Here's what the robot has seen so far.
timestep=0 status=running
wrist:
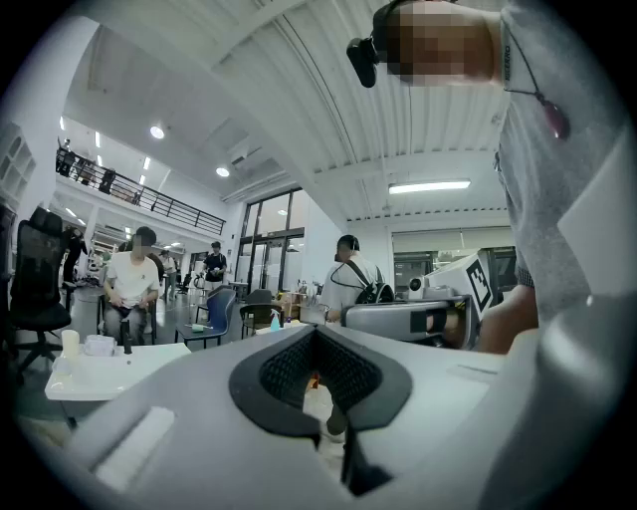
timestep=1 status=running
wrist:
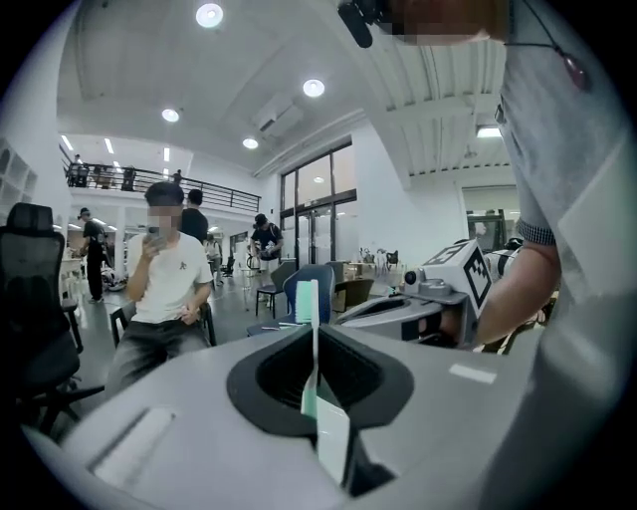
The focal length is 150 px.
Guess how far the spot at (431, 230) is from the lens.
Around 2.7 m
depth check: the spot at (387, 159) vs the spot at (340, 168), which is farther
The spot at (340, 168)
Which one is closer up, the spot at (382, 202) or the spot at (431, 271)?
The spot at (431, 271)
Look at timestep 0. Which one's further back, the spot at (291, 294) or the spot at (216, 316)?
The spot at (291, 294)
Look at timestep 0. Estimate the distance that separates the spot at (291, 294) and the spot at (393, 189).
Around 3.2 m
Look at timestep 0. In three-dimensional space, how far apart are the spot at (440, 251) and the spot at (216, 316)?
Around 4.4 m
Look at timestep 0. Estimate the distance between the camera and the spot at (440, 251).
Around 3.0 m
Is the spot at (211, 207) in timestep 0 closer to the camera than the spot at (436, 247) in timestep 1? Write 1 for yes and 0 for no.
0
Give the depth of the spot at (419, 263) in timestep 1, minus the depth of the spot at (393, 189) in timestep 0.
0.9 m
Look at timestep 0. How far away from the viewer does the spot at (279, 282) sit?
Around 4.9 m
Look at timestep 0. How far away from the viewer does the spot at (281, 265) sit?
Around 5.1 m
